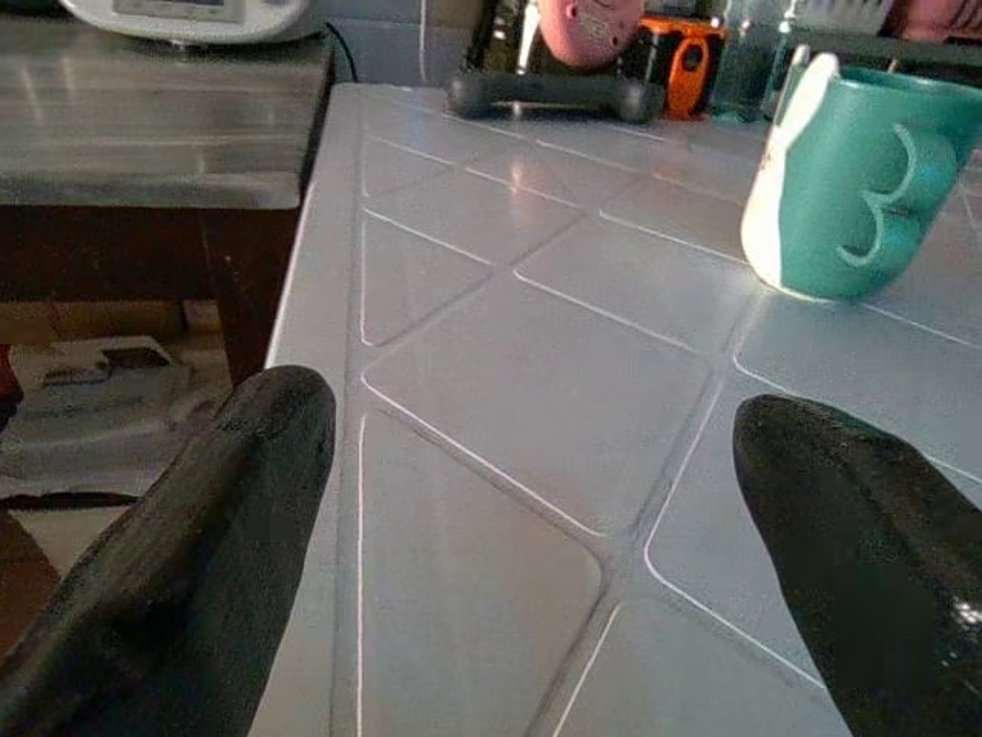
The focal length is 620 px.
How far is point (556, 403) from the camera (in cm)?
20.5
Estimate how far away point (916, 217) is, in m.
0.236
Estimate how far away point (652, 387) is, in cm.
21.9
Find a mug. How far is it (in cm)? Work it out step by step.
Pixel: (853, 177)
Endpoints: (764, 152), (939, 209)
Size in the image = sqrt((939 - 764)^2 + (209 - 152)^2) = 184 px
Physical size: about 7.5 cm
Depth = focal length * physical size / size in the image = 620 * 7.5 / 184 = 25.3 cm
